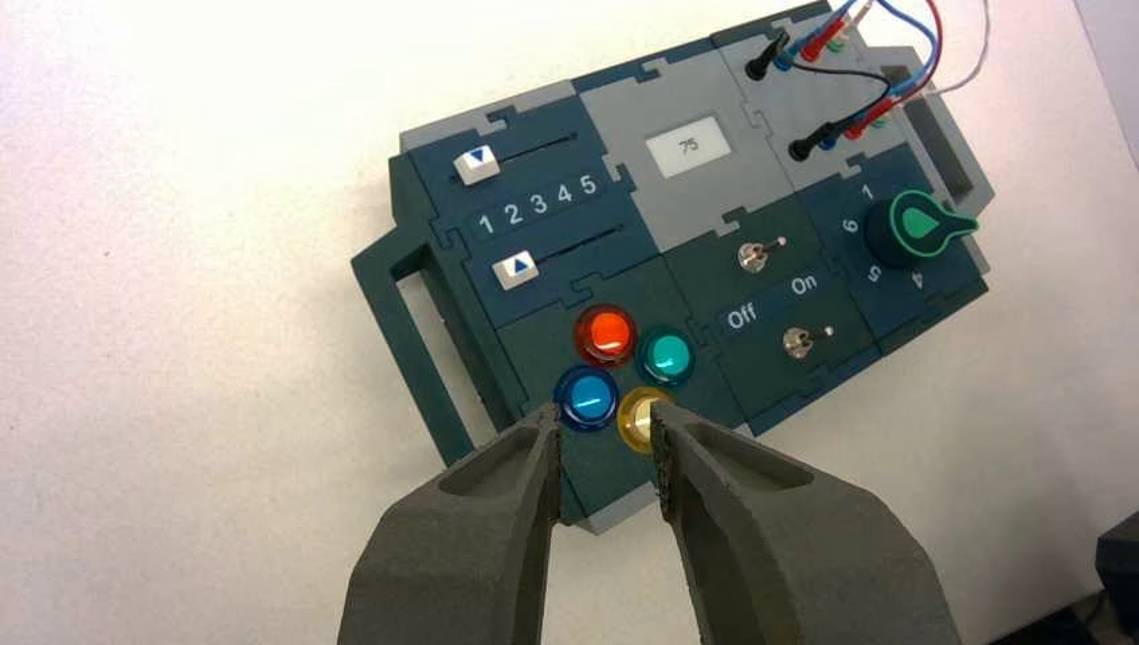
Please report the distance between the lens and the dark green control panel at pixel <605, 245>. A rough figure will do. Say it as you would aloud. thirty-one centimetres
